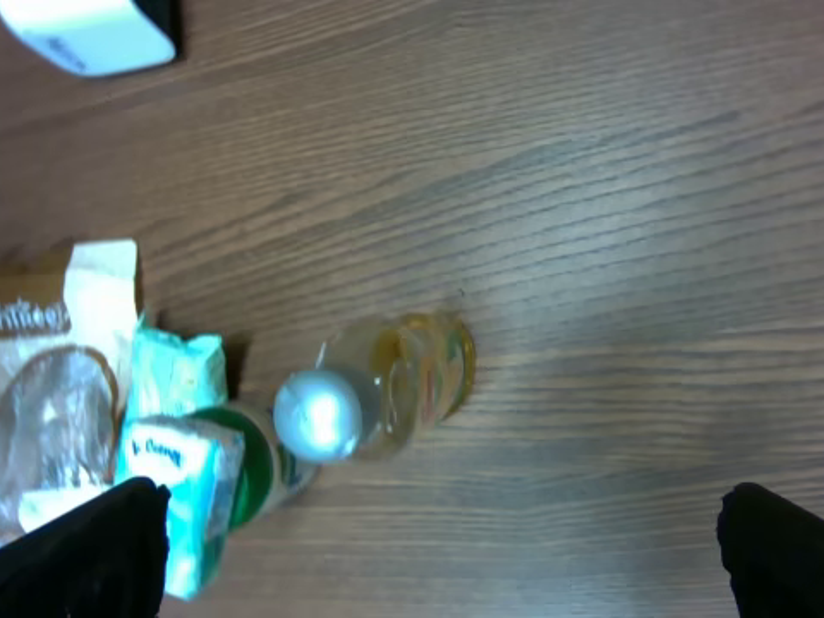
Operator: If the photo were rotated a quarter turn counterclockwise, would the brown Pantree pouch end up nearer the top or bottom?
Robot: bottom
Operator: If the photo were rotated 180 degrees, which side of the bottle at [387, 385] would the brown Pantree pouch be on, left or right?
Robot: right
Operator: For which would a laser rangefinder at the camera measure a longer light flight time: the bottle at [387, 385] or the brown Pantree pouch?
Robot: the brown Pantree pouch
